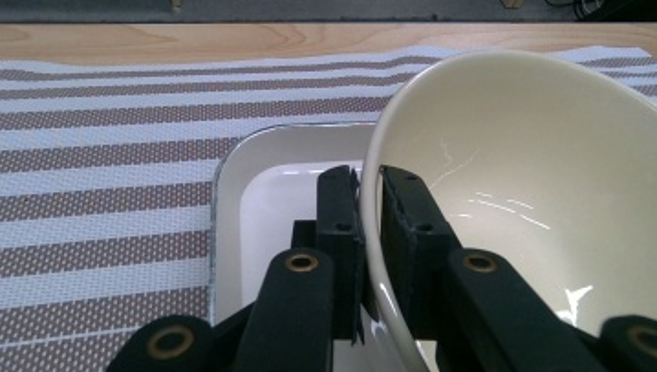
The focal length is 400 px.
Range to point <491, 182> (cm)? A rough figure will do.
It's roughly 15cm from the lens.
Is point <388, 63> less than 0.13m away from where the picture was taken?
No.
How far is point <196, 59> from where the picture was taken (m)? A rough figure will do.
Close to 0.24m.
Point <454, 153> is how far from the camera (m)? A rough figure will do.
Maybe 0.14m.
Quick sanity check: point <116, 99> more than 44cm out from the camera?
No.
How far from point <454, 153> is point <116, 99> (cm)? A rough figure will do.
approx 16cm
